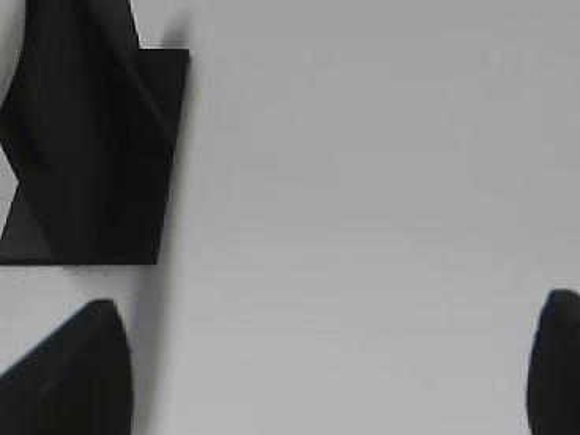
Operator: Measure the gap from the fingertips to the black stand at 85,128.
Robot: 268 millimetres.
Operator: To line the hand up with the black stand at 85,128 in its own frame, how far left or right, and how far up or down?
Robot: 110 millimetres left / 45 millimetres down.
